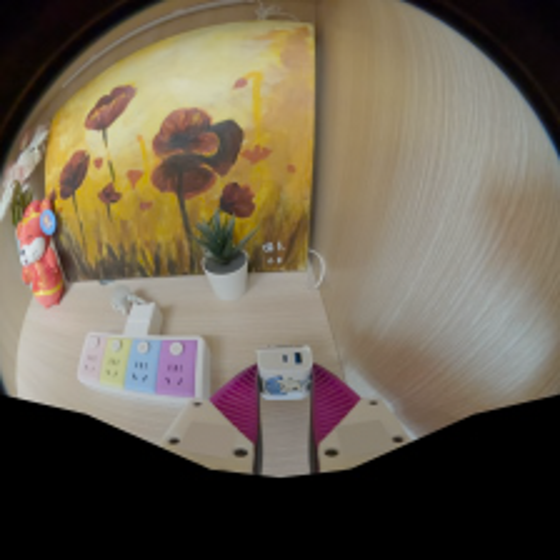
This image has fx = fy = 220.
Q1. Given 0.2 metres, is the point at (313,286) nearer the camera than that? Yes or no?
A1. No

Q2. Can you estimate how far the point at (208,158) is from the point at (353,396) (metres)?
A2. 0.274

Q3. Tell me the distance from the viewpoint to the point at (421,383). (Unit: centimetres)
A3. 9.6

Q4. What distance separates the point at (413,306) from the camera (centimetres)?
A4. 11.1

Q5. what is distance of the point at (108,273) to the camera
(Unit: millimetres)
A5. 295

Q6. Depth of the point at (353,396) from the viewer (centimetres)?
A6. 10.5

